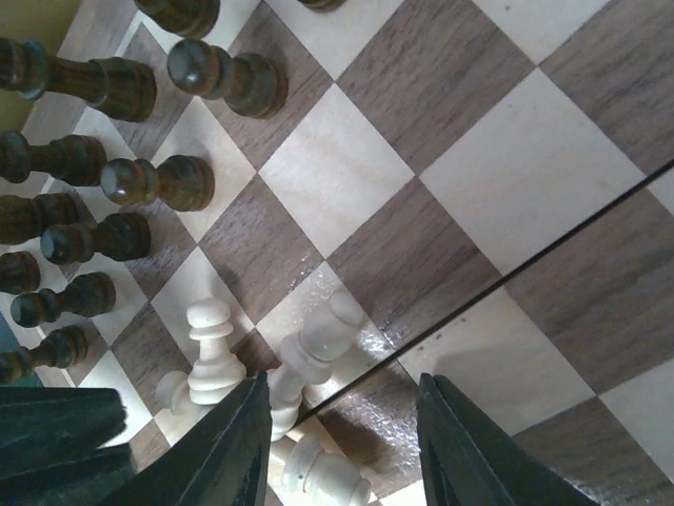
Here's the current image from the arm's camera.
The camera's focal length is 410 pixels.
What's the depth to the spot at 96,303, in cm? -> 13.7 centimeters
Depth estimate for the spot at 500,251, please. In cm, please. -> 8.5 centimeters
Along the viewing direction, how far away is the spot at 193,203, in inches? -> 4.5 inches
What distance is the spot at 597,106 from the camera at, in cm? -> 7.4 centimeters
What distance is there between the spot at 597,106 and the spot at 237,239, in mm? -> 88 millimeters
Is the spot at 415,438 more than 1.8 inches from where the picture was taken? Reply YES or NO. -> YES
